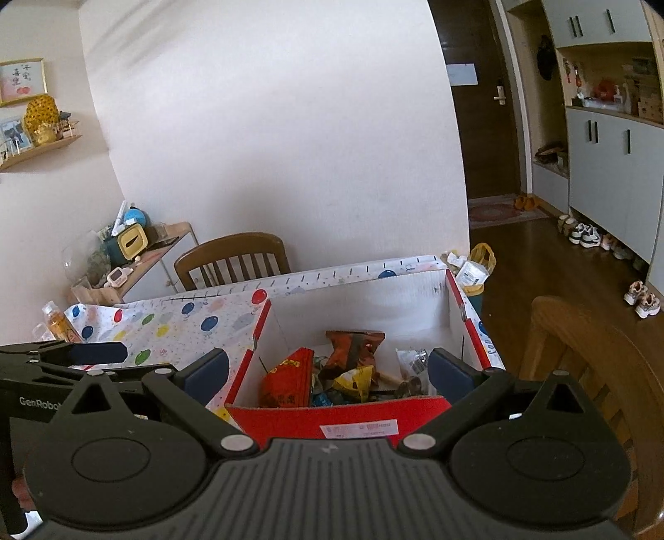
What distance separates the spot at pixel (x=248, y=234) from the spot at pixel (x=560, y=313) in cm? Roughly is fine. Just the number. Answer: 90
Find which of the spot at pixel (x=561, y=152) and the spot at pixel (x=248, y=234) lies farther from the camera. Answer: spot at pixel (x=561, y=152)
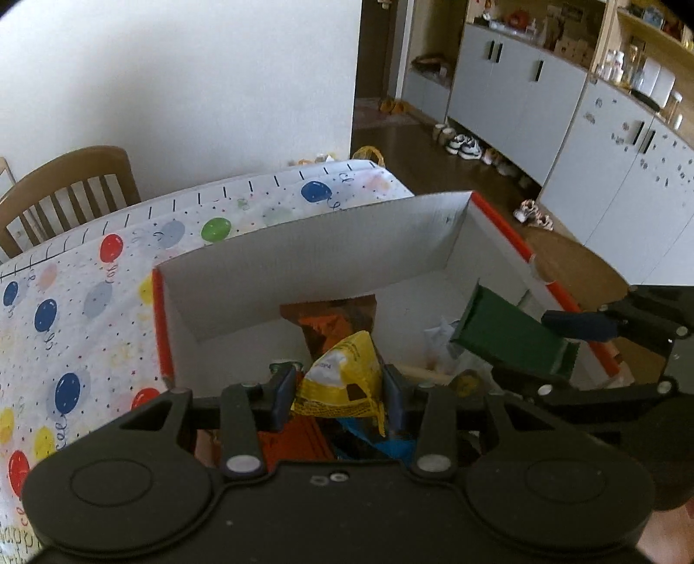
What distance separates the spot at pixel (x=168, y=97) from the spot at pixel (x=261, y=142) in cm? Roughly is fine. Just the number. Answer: 37
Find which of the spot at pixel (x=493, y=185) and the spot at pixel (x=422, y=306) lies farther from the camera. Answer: spot at pixel (x=493, y=185)
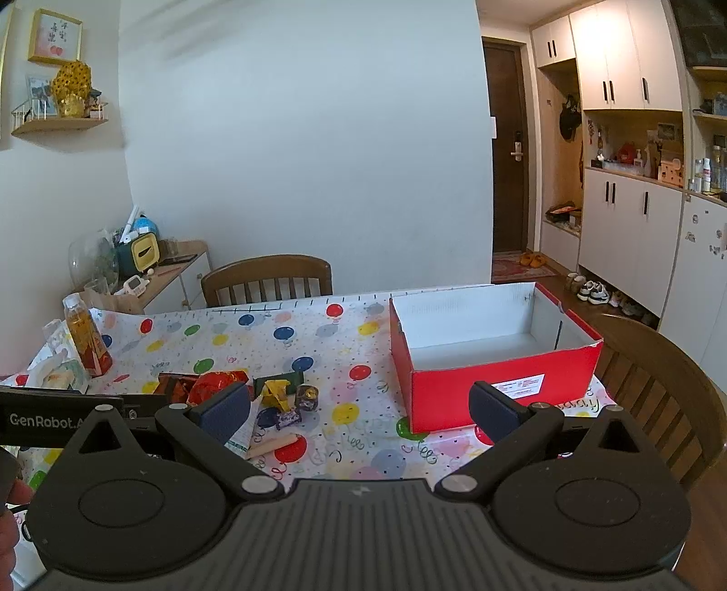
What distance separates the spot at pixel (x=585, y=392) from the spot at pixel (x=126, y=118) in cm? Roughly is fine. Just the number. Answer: 179
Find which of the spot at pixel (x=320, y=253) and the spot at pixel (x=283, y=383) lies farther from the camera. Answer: spot at pixel (x=320, y=253)
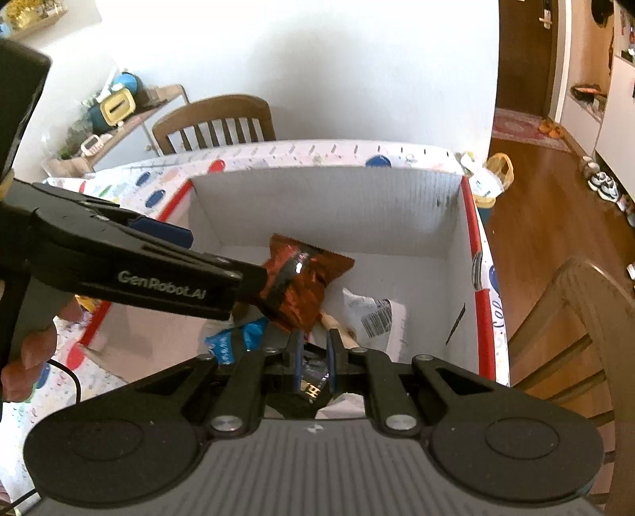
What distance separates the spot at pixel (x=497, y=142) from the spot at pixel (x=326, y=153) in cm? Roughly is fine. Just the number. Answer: 195
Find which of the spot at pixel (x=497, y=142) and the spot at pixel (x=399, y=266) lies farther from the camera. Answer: spot at pixel (x=497, y=142)
